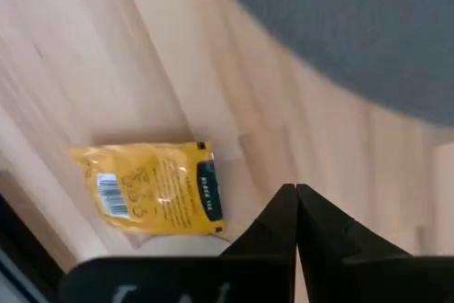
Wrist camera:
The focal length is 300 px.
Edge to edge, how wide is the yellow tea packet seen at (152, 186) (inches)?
2.8in

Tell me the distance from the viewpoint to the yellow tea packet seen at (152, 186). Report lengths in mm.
159mm

